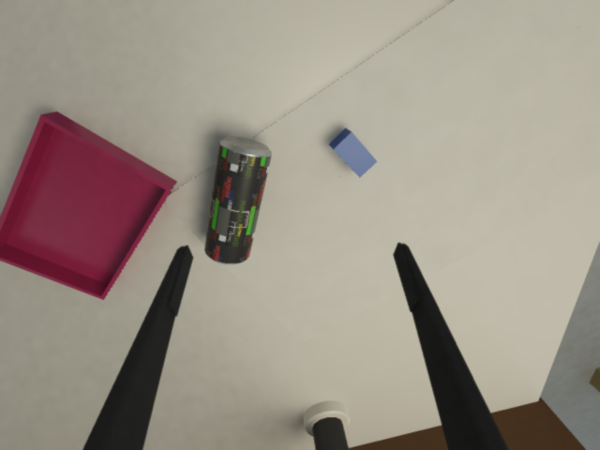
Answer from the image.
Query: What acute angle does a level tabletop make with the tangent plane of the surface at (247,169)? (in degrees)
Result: 11
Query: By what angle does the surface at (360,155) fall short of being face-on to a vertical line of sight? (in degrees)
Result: 0
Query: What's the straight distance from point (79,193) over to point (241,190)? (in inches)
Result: 7
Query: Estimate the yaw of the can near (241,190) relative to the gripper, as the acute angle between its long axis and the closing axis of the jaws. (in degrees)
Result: 75
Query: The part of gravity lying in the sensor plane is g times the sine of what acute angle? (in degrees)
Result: 29
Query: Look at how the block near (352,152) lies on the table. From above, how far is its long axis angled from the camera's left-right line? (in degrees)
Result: 46
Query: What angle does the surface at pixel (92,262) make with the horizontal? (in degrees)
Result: 0
